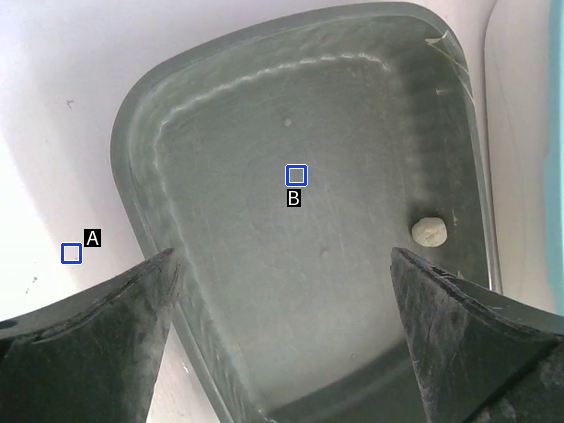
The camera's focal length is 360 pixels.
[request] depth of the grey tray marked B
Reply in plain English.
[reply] 29.4 centimeters from the camera.
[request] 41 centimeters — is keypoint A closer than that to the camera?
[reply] Yep
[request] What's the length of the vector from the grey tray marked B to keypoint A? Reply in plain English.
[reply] roughly 17.5 centimeters
